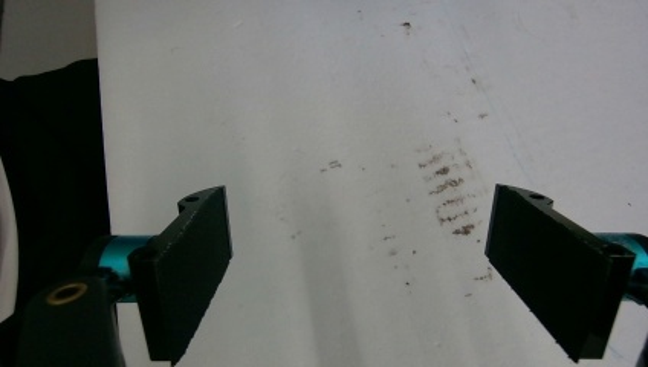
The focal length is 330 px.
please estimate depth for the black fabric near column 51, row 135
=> About 32.8 cm from the camera.
